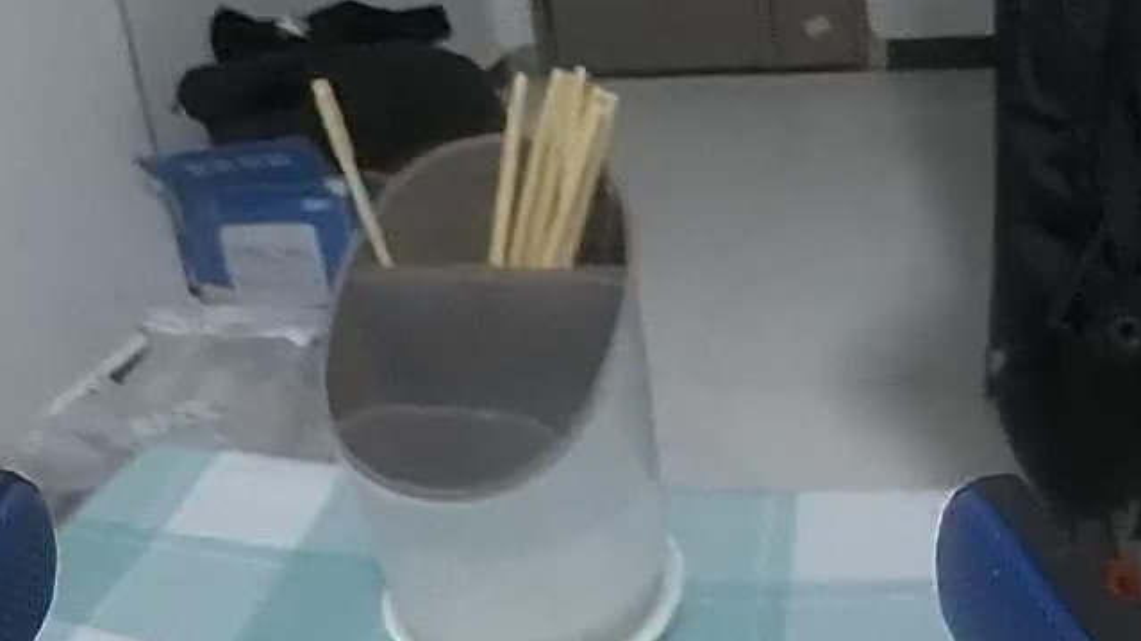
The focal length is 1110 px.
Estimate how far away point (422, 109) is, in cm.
154.5
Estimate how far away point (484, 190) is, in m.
0.398
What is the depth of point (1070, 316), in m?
0.530
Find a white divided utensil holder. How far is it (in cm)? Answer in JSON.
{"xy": [486, 399], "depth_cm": 37.3}
